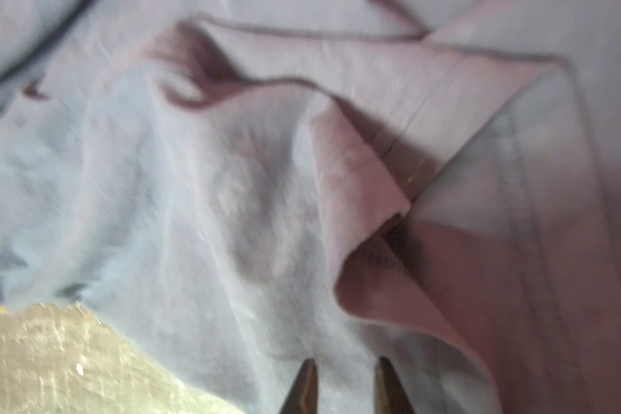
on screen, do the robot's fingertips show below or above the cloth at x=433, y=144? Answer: below
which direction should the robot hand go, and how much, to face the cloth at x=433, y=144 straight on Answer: 2.9 cm to the right; 5.8 cm up
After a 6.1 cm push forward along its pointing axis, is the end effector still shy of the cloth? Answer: no
